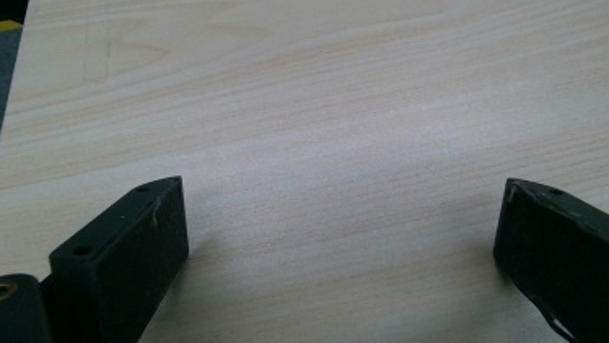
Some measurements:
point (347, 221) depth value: 11 centimetres
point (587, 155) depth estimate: 11 centimetres
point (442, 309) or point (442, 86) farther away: point (442, 86)
